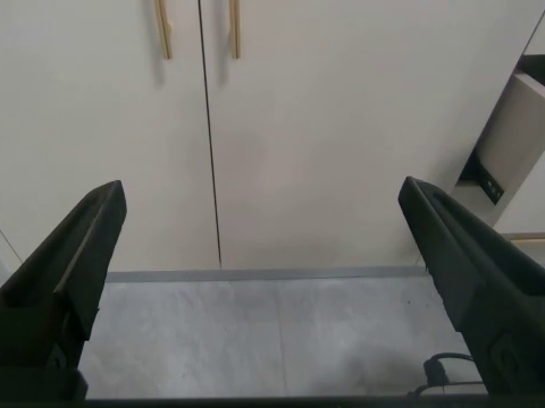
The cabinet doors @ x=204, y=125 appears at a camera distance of 0.523 m.
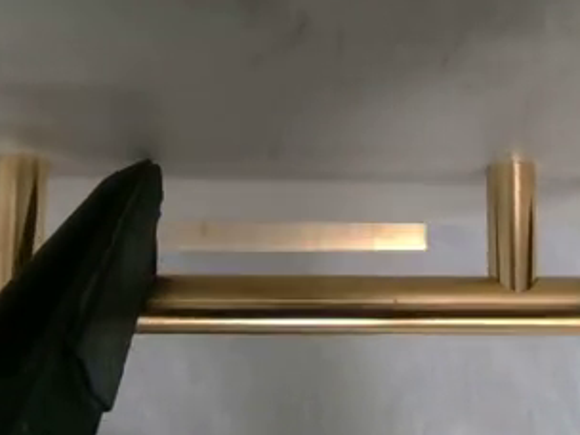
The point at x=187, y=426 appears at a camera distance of 0.526 m.
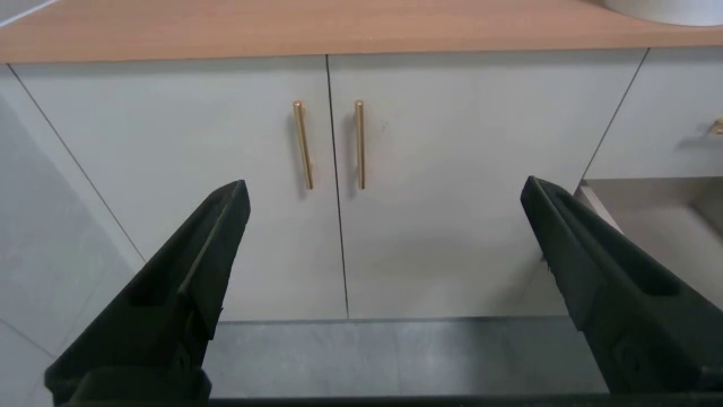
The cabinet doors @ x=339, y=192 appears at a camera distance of 0.612 m.
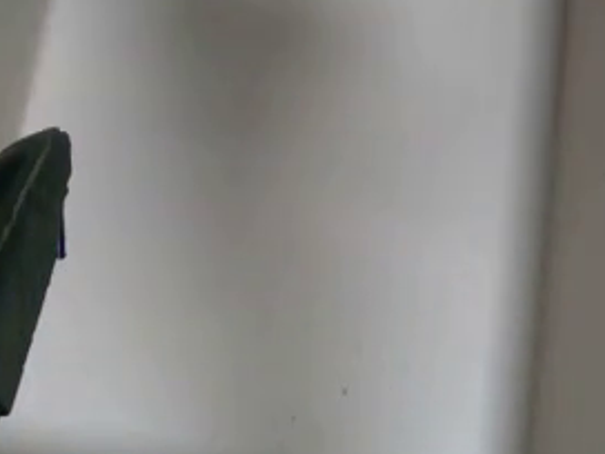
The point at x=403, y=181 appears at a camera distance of 0.444 m.
